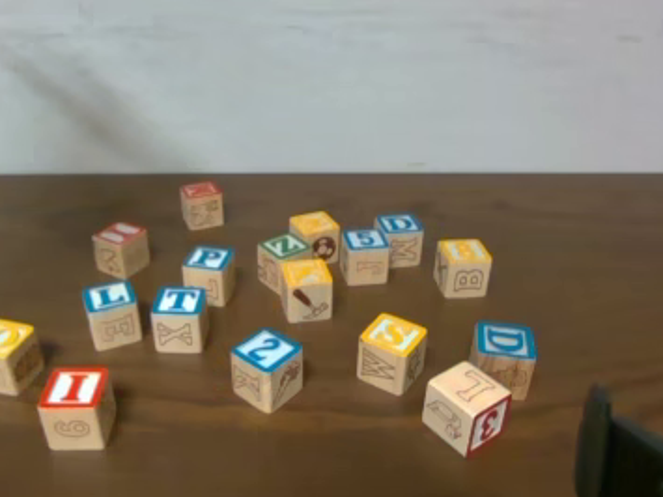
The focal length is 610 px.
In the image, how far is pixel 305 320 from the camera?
40.9 cm

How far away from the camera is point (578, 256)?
50.0 cm

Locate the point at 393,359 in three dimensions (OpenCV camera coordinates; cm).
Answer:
(3.3, 6.2, 34.2)

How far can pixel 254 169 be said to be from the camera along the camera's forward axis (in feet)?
2.049

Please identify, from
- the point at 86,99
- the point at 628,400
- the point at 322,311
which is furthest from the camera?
the point at 86,99

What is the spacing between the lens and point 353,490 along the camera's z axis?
0.294 metres

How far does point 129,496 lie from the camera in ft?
0.926

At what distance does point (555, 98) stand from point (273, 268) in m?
0.352

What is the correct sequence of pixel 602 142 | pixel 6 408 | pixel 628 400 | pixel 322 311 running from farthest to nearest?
1. pixel 602 142
2. pixel 322 311
3. pixel 628 400
4. pixel 6 408

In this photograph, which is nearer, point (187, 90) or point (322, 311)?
point (322, 311)

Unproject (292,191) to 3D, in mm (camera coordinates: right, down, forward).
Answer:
(-39, -55, 588)

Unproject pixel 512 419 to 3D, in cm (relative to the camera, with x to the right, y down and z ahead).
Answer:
(9.8, 9.4, 34.3)

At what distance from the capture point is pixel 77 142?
0.596 meters

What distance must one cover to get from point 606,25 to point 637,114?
0.099m

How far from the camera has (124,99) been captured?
578 millimetres

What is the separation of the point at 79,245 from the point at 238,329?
17.8cm

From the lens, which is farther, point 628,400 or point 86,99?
point 86,99

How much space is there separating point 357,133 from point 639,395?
1.156 feet

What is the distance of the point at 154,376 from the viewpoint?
0.354 m

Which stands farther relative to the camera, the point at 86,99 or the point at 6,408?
the point at 86,99

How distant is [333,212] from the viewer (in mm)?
555

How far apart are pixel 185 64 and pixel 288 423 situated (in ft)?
1.239

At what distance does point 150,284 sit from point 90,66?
0.255m
